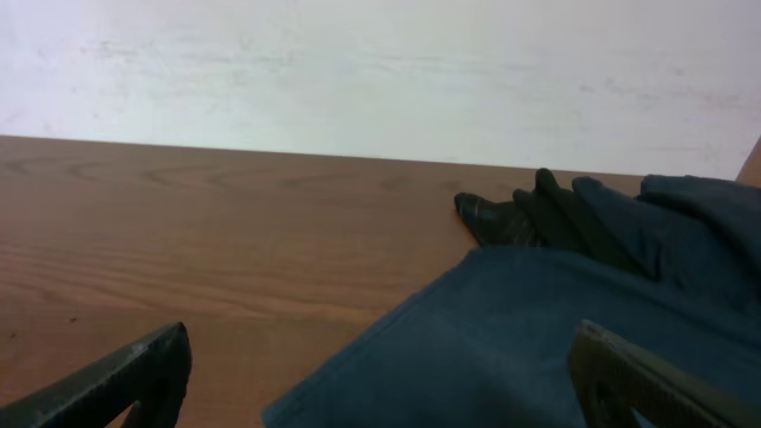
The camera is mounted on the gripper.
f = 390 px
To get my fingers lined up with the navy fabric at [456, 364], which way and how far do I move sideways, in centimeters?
5.7 right
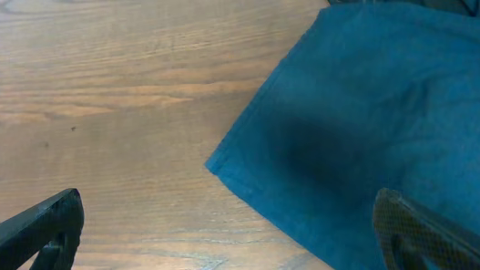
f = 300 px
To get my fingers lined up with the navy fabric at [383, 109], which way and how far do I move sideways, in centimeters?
16.2 right
